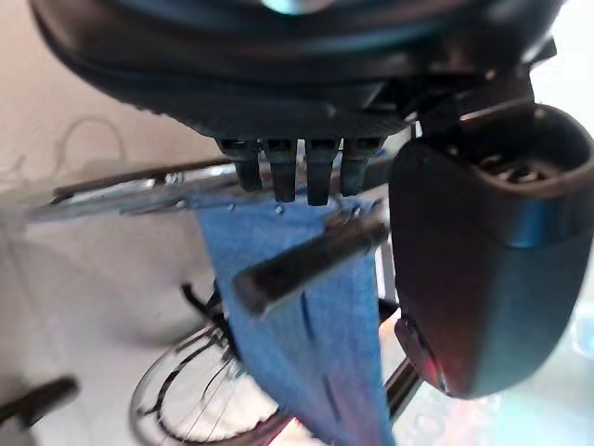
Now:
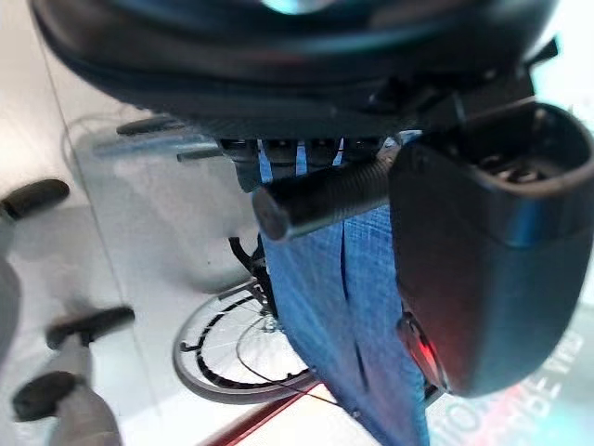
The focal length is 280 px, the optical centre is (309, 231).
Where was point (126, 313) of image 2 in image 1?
[69, 386]
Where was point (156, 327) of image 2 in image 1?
[104, 396]
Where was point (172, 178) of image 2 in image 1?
[113, 233]
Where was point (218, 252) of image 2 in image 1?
[169, 302]
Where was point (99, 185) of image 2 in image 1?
[30, 250]
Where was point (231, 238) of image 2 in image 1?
[182, 286]
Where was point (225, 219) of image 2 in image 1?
[175, 267]
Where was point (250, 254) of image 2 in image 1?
[205, 301]
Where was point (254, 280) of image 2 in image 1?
[212, 325]
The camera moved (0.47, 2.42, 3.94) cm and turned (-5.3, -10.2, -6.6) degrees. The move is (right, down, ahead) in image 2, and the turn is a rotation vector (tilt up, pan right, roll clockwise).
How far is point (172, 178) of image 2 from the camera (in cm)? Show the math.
Same point in image 1: (113, 233)
Lens distortion: small
With the camera's turn undone = (113, 233) rotated by (5.3, 10.2, 6.6) degrees = (181, 190)
Parallax in y = 190 - 178 = 12 px
Pixels from centre = 190 - 231 = -41 px
Depth = (focal length * move down - pixels from centre * move ahead) / parallax = (280 * 2.42 - (-41) * 3.94) / 12 = (677.6 - (-161.54)) / 12 = 839.14 / 12 = 69.9 cm
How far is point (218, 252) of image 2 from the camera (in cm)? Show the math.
Same point in image 1: (169, 302)
Lens distortion: small
With the camera's turn undone = (169, 302) rotated by (5.3, 10.2, 6.6) degrees = (223, 259)
Parallax in y = 259 - 252 = 7 px, too small to triangulate
Estimated depth ≈ 83.6 cm
